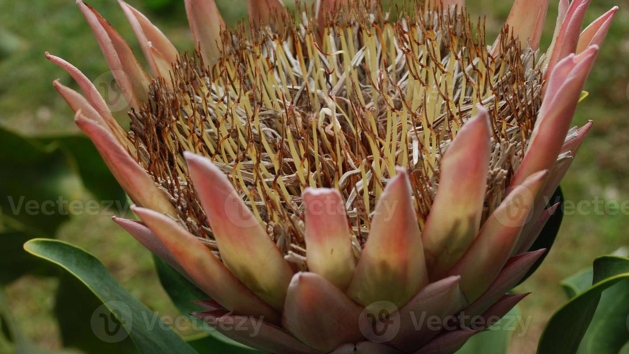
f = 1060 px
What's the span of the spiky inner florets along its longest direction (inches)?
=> 4.2 inches
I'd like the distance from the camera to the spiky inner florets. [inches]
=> 11.4 inches
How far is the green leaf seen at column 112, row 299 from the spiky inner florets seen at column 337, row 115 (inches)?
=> 3.0 inches
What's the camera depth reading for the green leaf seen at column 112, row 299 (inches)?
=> 10.5 inches
